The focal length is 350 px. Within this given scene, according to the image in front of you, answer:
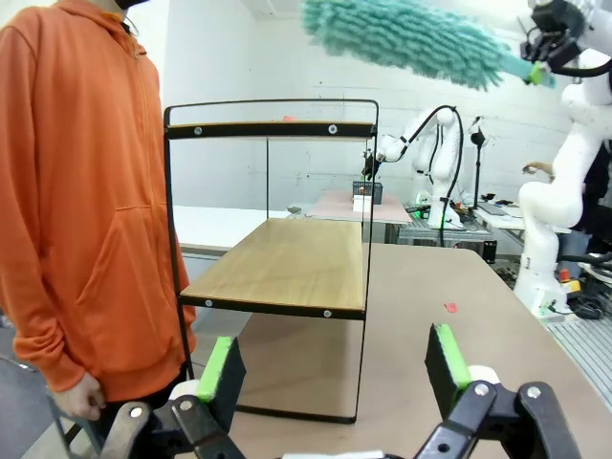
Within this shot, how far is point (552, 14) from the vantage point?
358 millimetres

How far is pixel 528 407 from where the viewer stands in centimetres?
7.4

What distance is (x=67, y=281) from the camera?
42.2cm

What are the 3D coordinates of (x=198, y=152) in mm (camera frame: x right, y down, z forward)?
(-750, -570, 2285)

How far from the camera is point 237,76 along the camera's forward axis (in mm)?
2913

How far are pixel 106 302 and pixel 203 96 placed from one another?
213.5cm

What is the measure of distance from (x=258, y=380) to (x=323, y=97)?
3.386 m

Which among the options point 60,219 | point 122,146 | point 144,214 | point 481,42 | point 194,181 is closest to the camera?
point 481,42

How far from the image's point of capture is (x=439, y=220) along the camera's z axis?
2.000m

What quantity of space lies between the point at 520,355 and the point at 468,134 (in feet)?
10.041

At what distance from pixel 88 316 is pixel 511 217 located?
95.19 inches

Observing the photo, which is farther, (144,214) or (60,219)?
(144,214)

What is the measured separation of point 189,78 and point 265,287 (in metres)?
2.090

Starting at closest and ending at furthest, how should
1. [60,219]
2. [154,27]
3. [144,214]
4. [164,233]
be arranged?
[60,219]
[144,214]
[164,233]
[154,27]

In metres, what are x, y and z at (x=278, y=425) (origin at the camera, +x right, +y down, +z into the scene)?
(-0.033, 0.229, 0.373)

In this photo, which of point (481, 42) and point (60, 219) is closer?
point (481, 42)

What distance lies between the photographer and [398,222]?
188.6 cm

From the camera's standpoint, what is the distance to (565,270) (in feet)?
3.097

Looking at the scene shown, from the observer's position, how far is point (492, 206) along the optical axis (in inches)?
95.69

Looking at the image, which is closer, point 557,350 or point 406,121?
point 557,350

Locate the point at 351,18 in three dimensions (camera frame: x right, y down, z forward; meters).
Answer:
(0.048, -0.229, 0.316)

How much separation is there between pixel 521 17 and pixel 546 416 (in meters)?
3.961

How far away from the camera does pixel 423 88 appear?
3309mm
